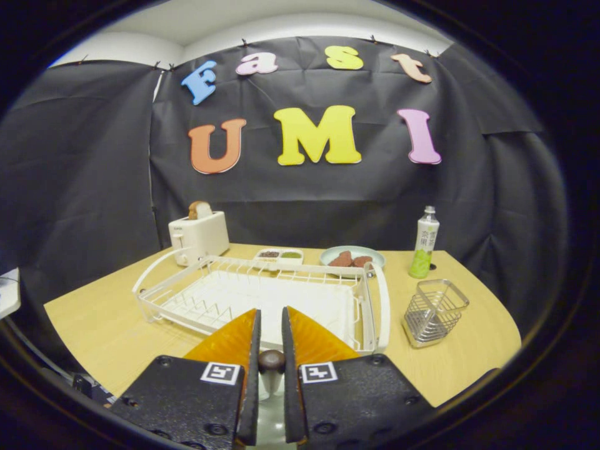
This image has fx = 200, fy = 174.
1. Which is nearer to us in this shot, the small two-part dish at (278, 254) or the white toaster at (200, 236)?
white toaster
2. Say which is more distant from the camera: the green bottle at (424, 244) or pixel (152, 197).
pixel (152, 197)
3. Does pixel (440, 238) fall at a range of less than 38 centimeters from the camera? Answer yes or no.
no
